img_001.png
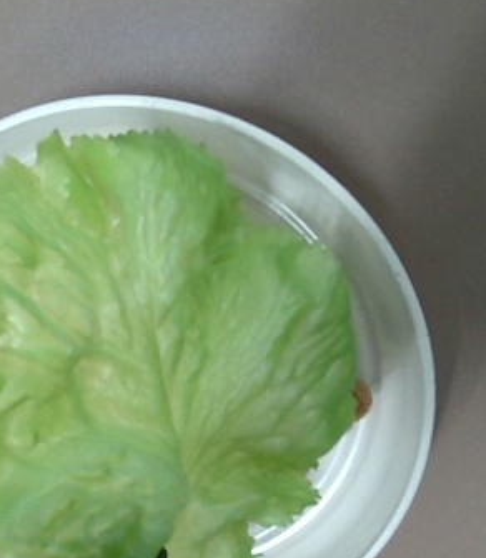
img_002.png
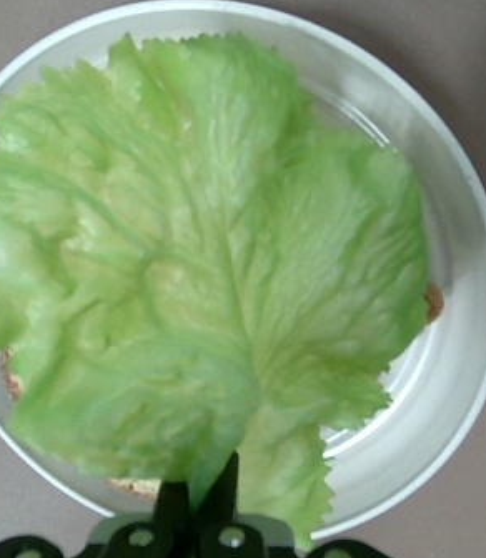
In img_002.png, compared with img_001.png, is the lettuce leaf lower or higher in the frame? higher
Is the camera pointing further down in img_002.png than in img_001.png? yes
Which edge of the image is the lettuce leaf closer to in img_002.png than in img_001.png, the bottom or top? top
